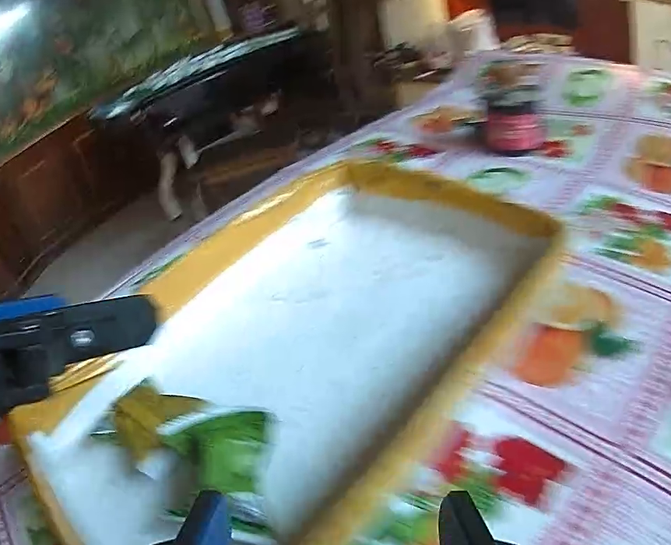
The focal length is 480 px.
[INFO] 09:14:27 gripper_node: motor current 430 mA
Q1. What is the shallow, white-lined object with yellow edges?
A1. A tray or open box

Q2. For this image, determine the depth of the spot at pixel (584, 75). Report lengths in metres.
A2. 0.491

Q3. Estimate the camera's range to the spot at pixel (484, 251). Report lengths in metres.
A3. 0.304

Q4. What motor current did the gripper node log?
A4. 430 mA

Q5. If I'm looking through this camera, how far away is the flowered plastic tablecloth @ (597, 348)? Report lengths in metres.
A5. 0.221

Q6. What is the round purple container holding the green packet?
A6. It isn't round or purple; it's rectangular, white and yellow

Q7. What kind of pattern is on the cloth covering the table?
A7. Fruit and flowers in a checked grid

